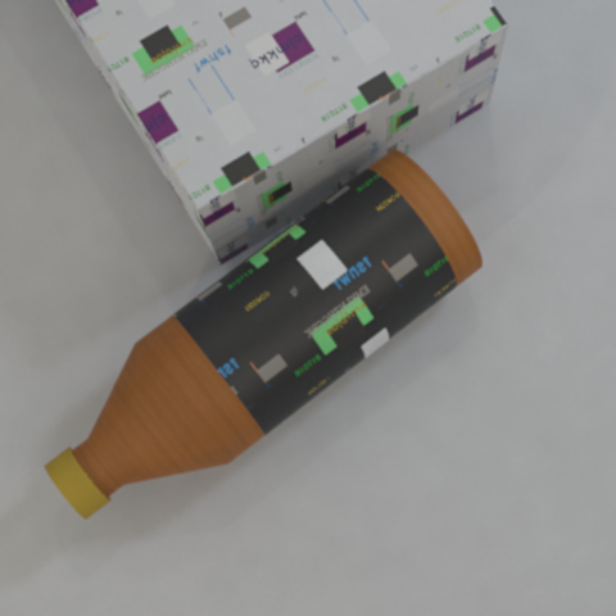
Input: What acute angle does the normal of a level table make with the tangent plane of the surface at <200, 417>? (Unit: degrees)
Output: 62°
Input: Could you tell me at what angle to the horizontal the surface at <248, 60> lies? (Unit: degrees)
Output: 0°
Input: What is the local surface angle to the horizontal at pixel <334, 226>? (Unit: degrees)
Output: 27°
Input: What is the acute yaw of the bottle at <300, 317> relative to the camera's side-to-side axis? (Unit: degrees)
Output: 38°
